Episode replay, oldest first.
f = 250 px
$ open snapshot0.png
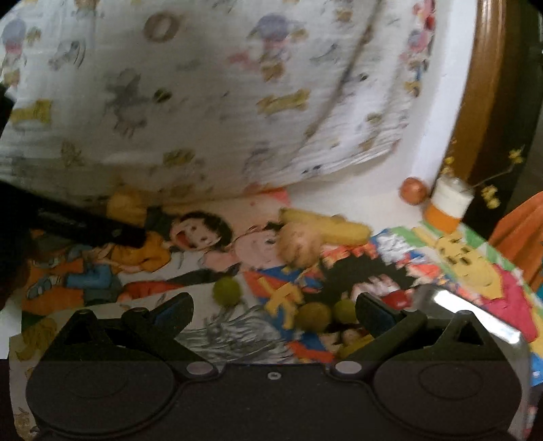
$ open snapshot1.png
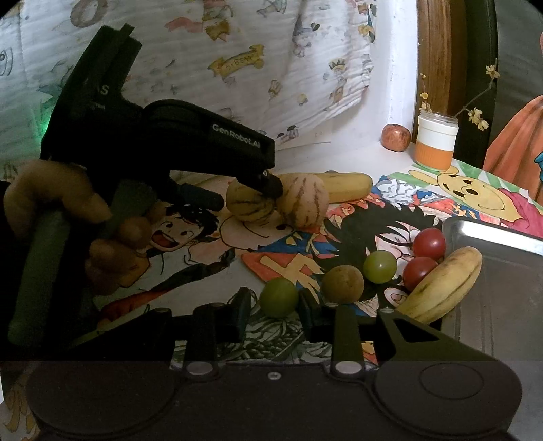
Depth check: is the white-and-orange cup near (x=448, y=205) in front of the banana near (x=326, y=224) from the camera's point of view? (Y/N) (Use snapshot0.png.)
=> N
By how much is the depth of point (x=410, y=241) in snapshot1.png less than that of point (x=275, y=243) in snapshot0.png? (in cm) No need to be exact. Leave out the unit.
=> 9
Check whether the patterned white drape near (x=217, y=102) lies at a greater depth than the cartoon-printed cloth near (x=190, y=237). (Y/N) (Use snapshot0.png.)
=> N
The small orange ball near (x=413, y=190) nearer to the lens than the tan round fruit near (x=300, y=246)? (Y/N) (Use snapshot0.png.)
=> N
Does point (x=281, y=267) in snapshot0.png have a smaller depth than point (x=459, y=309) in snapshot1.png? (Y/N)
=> N
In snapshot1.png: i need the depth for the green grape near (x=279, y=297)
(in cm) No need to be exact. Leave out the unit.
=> 13
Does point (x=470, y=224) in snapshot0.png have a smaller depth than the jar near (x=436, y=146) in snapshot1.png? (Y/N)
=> N
